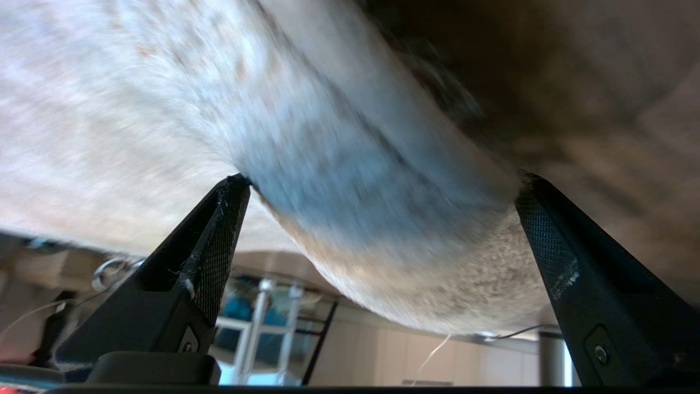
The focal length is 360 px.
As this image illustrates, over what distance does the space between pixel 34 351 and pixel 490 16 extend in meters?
2.005

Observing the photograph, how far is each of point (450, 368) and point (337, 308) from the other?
0.871 metres

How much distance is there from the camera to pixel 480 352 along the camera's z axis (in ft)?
7.388

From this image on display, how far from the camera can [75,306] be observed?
159.4cm

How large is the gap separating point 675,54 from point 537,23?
4.2 centimetres

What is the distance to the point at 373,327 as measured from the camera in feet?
6.843

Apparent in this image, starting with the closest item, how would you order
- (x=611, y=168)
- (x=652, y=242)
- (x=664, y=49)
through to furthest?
(x=664, y=49) < (x=611, y=168) < (x=652, y=242)

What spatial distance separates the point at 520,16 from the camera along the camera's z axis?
0.102m

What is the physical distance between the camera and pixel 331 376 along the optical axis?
1.899m

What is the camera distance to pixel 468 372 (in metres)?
2.235

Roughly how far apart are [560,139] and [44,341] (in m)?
1.995

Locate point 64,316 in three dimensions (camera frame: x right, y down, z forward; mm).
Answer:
(-1245, 500, 1554)

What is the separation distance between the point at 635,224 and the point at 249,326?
1094mm

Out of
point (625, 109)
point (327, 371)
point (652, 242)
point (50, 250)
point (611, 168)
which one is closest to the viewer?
point (625, 109)

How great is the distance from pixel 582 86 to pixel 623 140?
1.83 inches

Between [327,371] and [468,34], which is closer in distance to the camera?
[468,34]

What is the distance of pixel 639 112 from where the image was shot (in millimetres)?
133

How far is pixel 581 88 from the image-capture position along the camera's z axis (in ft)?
0.411

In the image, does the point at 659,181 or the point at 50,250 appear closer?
the point at 659,181

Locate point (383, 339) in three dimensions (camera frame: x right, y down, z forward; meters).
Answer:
(0.186, 0.807, 2.104)

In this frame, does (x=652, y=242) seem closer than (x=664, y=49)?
No

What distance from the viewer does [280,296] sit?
51.57 inches

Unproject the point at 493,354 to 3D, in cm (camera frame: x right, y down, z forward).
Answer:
(88.8, 96.4, 224.8)
